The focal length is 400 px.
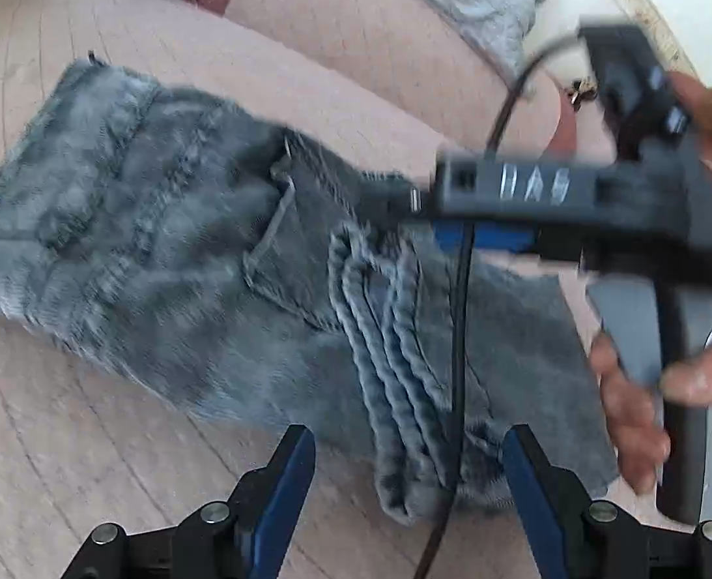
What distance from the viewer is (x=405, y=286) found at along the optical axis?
0.653 feet

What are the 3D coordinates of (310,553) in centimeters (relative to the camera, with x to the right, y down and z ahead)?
(-2.1, 10.0, 13.1)

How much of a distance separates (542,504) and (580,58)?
1078 mm

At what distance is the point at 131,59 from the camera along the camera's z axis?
275mm

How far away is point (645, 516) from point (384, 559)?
0.965ft

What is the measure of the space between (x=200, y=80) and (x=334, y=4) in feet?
1.05

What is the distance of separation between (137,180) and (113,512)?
0.13 metres

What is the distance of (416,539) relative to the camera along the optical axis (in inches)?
6.16

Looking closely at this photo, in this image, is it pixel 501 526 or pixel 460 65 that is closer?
pixel 501 526

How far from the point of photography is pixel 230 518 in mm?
71

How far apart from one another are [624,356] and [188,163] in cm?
20.8

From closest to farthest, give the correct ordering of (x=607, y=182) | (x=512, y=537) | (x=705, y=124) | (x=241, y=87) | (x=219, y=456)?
(x=607, y=182) → (x=219, y=456) → (x=512, y=537) → (x=241, y=87) → (x=705, y=124)

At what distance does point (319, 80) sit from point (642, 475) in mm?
518

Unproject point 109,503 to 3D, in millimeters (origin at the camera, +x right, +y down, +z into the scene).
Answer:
(-88, 69, 104)

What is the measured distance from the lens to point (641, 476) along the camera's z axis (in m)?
0.12

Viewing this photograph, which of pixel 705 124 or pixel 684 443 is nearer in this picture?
pixel 684 443

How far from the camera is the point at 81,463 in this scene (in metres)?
0.11

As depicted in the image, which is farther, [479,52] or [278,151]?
[479,52]

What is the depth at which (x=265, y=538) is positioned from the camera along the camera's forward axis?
0.227 feet

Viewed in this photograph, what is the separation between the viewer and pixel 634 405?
129 mm

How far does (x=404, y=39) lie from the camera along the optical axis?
54.1 centimetres

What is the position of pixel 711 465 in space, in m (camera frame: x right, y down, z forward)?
(0.136, 0.066, 0.098)

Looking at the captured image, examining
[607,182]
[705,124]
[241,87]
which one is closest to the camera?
[607,182]
